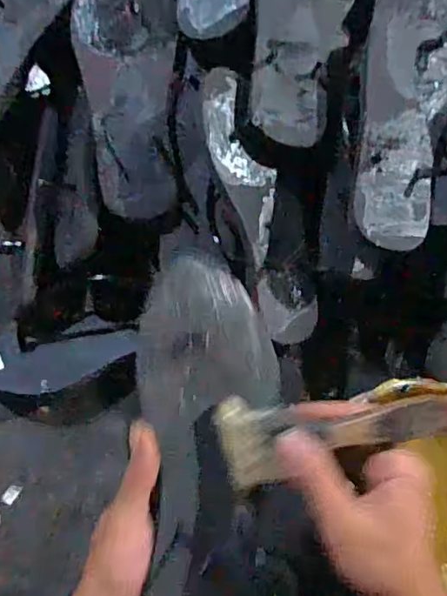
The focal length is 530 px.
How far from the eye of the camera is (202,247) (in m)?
0.529

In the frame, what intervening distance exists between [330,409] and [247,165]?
0.258 meters

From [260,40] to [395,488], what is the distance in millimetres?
399

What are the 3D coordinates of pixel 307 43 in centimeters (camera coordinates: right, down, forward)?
(7.9, -22.3, 50.9)

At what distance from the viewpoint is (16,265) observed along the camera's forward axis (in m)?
0.581

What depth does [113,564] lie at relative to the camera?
0.306m

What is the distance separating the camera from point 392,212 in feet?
1.468

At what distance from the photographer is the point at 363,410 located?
301 mm

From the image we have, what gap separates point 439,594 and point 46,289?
44.4 centimetres

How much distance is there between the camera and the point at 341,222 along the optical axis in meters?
0.497

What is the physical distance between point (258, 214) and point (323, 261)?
0.247 feet

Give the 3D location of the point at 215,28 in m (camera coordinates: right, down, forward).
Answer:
(-0.003, -0.236, 0.520)

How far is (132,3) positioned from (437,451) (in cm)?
50.2

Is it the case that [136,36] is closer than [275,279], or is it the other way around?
[275,279]

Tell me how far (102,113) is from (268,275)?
8.36 inches

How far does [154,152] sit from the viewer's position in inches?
20.62

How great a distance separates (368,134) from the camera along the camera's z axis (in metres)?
0.457

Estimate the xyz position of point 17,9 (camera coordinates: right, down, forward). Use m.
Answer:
(-0.213, -0.299, 0.637)

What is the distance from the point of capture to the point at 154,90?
0.524m
